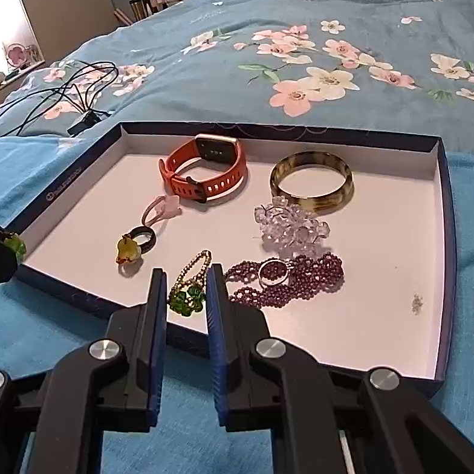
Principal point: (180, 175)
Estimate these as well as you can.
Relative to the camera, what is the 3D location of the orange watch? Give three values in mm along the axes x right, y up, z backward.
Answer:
(23, 34, -313)
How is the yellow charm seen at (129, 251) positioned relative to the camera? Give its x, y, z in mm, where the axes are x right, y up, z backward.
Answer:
(-36, -42, -245)
